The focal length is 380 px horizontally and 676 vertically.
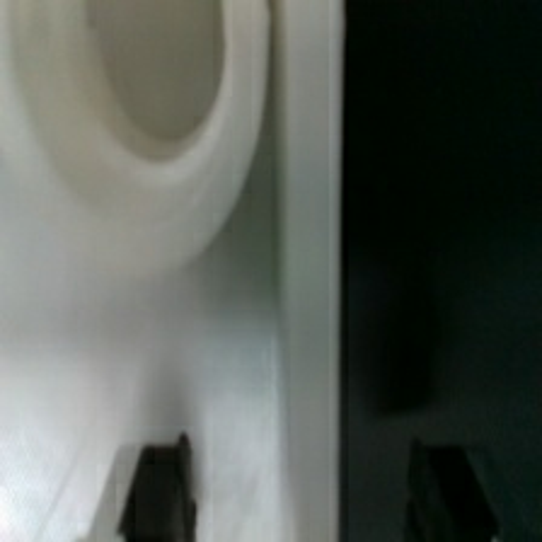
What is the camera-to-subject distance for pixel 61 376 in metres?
0.085

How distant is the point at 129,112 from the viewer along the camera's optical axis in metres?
0.076

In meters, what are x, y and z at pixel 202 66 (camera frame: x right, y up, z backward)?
(-0.014, 0.022, -0.075)

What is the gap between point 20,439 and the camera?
3.44 inches

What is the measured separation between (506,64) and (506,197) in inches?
0.65

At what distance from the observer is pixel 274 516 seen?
0.098m

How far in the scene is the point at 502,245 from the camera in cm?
8.9

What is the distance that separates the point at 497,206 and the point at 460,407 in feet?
0.097

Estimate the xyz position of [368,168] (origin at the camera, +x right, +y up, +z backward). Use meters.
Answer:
(0.020, 0.012, -0.083)

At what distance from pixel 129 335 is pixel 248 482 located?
0.035 m

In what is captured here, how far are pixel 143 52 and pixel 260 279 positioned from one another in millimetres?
35

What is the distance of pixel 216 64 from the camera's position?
0.075 metres

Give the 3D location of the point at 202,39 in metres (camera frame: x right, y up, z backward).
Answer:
(-0.014, 0.025, -0.074)

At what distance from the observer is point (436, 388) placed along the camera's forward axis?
9.5 centimetres

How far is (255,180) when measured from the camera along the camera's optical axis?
0.080 metres

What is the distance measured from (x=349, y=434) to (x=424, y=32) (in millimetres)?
55

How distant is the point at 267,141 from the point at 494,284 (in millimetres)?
57

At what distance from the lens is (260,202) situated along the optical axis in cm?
8.1
